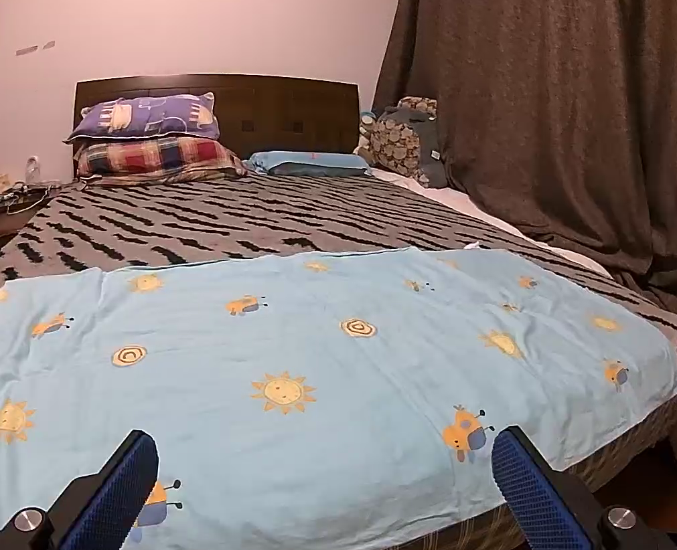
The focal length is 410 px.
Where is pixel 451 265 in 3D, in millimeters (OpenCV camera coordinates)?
(229, -22, 816)

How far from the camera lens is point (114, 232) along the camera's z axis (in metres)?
0.931

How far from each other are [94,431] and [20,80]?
209.4cm

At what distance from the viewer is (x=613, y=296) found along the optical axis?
75.9 centimetres

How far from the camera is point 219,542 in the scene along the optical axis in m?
0.240

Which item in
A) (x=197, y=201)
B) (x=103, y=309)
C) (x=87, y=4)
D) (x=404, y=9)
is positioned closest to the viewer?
(x=103, y=309)

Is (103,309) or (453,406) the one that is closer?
(453,406)

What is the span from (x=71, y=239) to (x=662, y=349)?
123.6 centimetres

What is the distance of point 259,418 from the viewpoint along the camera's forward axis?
1.171 ft

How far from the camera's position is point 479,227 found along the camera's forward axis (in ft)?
4.051

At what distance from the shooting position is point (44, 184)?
156.7 centimetres

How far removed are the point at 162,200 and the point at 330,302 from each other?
0.926m

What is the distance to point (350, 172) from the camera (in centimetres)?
193.9

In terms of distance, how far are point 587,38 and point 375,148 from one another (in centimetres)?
127.8

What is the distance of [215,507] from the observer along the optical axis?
0.260 m

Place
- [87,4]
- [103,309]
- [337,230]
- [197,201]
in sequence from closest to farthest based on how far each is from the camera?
1. [103,309]
2. [337,230]
3. [197,201]
4. [87,4]

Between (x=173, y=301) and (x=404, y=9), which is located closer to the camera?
(x=173, y=301)

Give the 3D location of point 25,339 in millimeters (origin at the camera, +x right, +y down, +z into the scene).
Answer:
(-409, 73, 420)

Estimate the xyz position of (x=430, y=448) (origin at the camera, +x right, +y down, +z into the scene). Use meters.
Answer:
(0.082, 0.152, 0.336)

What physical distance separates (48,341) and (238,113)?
1749mm

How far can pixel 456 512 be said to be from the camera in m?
0.306

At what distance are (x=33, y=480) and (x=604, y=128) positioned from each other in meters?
1.500

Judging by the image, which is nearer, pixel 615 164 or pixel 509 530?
pixel 509 530
